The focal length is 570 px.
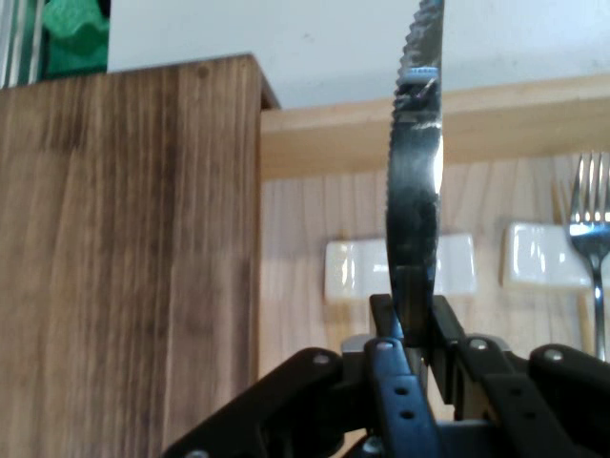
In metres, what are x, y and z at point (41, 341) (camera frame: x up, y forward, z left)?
(-0.067, 0.346, 0.157)

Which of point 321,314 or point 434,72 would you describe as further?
point 321,314

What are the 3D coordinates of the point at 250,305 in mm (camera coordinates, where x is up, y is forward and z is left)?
(-43, 322, 31)

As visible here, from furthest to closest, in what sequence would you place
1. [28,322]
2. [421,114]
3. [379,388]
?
[28,322] > [421,114] > [379,388]

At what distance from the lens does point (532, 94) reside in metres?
0.35

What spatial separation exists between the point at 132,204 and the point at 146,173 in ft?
0.07

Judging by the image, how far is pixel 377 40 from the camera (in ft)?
1.64

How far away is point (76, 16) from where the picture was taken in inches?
24.85

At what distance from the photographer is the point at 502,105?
0.35 metres

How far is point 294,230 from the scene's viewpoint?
0.44 m

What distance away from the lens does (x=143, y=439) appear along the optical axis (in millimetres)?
316

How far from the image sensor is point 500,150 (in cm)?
40.9

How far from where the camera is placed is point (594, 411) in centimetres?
12.2

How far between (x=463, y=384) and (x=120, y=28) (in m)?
0.54

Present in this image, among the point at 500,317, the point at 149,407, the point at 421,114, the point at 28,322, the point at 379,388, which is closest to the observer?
the point at 379,388

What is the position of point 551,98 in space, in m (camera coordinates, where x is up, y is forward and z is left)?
(0.077, 0.344, -0.145)

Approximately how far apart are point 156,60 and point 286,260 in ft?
0.81

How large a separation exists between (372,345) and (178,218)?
0.23 metres

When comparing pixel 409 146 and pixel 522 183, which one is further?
pixel 522 183

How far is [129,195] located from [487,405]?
0.958ft

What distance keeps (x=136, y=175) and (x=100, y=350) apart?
107 millimetres

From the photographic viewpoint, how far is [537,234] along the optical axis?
393 millimetres

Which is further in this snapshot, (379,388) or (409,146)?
(409,146)
